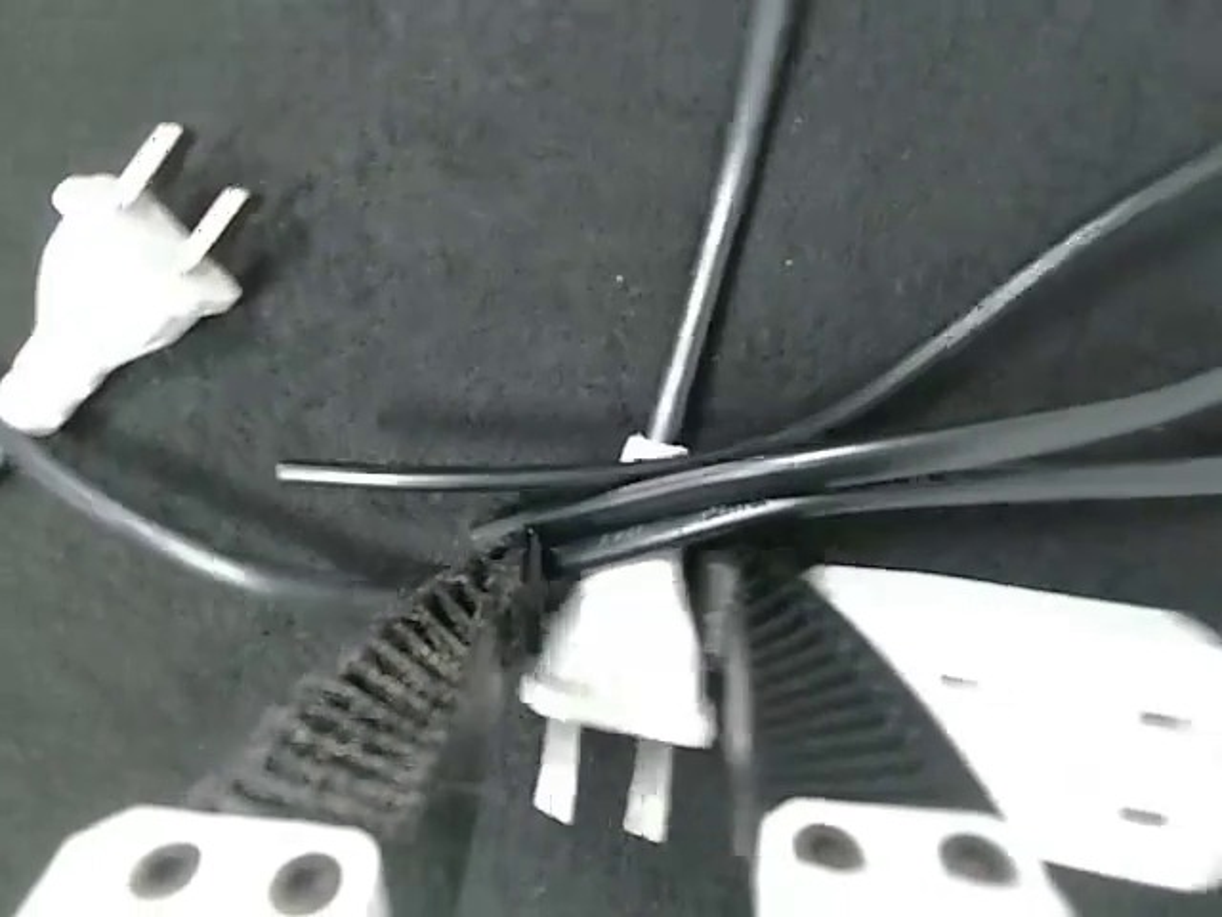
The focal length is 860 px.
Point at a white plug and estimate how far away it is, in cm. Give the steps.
Location: (128, 277)
Edge pixels: (53, 204), (156, 349)
Size in pixels = sqrt((156 - 53)**2 + (349 - 204)**2) = 178 px
Physical size ~ 2.7 cm
Depth = focal length * physical size / size in pixels = 860 * 2.7 / 178 = 13.0 cm
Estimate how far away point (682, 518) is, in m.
0.120
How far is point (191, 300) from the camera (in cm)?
12.9
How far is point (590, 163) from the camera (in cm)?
12.0
